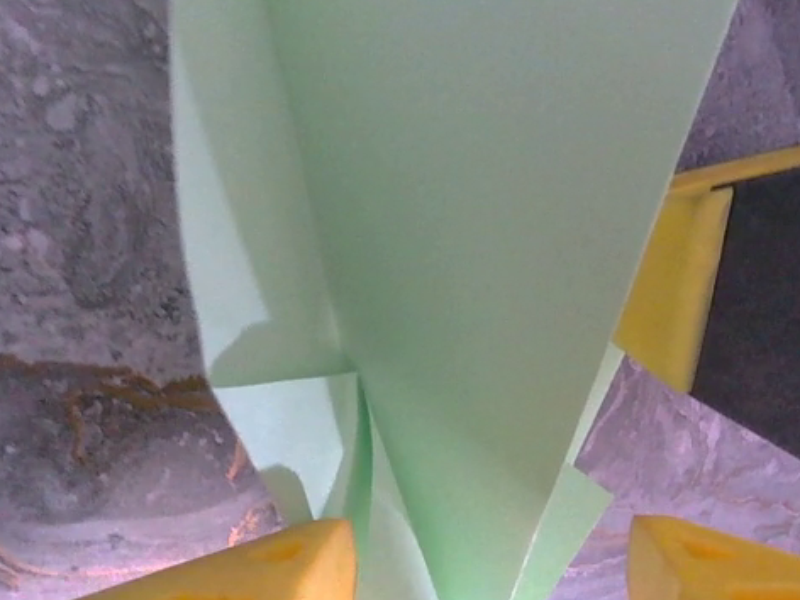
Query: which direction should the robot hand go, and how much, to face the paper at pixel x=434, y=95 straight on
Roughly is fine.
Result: Left 0.01 meters, then up 0.06 meters
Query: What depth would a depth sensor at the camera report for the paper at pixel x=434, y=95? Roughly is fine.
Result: 0.08 meters
